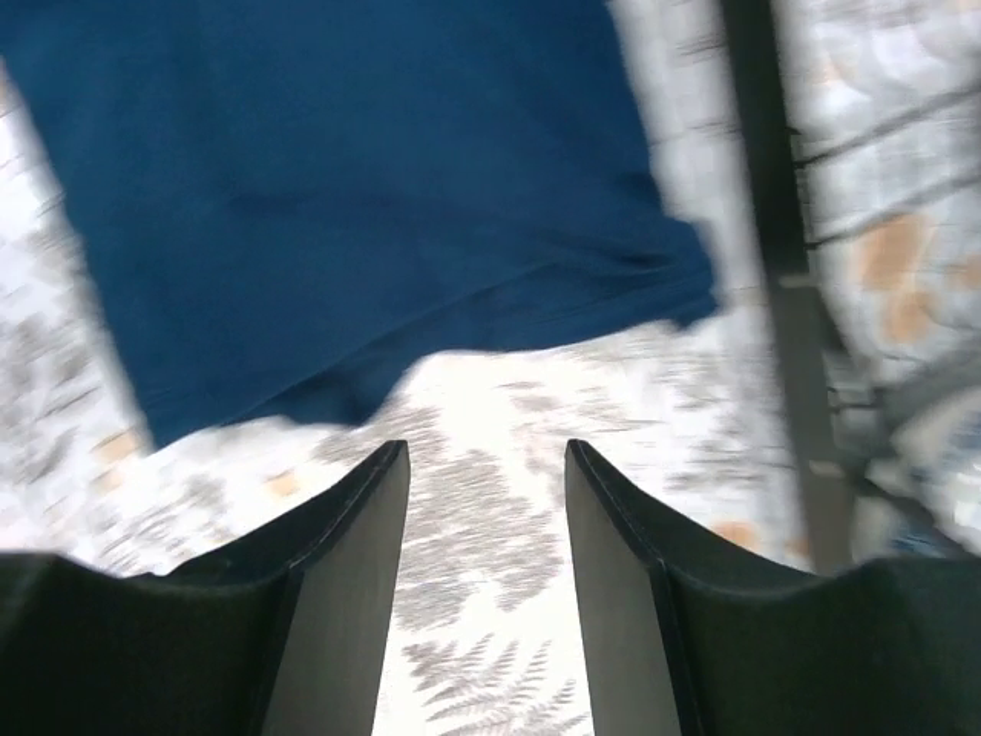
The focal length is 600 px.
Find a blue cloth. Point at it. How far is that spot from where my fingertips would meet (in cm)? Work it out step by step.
Where the fingertips would meet: pixel (485, 452), depth ≈ 14.9 cm
Blue cloth: pixel (322, 195), depth ≈ 21.6 cm
Ahead = object depth - fingertip depth = 21.6 - 14.9 = 6.7 cm
Right of the fingertips ≈ -5.9 cm
Down from the fingertips ≈ -8.4 cm
Total distance = √(ahead² + right² + down²) = √(6.7² + (-5.9)² + (-8.4)²) = 12.3 cm
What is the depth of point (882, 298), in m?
0.301
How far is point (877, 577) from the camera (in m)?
0.034
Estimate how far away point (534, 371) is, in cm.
27.8
